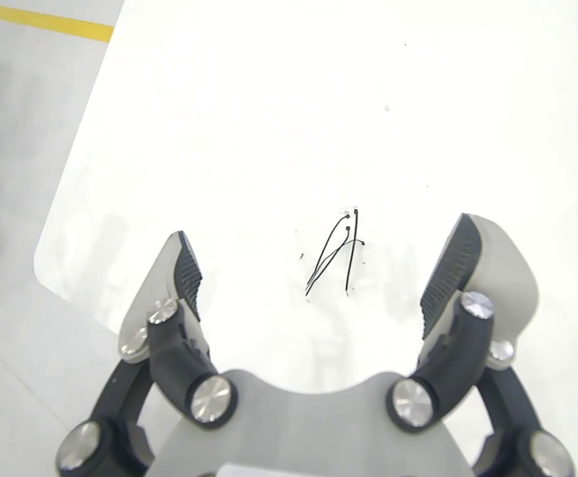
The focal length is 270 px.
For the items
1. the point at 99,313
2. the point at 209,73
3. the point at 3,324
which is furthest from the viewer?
the point at 3,324

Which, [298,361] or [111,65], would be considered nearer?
[298,361]

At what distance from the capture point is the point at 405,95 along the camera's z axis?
0.279 meters

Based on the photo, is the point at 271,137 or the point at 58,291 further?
the point at 58,291

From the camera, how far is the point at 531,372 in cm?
23.4

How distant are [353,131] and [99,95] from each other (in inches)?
18.33

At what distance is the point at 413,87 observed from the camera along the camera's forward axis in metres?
0.275

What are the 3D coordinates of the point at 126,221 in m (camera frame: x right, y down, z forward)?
(-0.253, -0.031, 0.442)

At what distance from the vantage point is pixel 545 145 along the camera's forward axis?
0.746 ft

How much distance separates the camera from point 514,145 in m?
0.238

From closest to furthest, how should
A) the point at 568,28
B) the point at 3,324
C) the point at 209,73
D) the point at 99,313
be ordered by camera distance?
the point at 568,28
the point at 209,73
the point at 99,313
the point at 3,324

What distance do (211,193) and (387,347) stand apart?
297 mm

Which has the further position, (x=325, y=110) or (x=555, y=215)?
(x=325, y=110)

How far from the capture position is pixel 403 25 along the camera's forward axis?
0.280m

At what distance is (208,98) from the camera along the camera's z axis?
388mm

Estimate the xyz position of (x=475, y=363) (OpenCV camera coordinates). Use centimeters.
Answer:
(4.5, 3.0, 6.2)

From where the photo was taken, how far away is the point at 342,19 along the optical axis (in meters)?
0.310

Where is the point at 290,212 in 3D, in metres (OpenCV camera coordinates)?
(0.005, -0.035, 0.332)

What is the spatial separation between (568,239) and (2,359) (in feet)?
6.203

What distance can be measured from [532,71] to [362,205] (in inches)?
8.64

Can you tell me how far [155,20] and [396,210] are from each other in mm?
506

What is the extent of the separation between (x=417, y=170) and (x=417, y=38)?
0.159 meters

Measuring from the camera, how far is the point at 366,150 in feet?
0.971
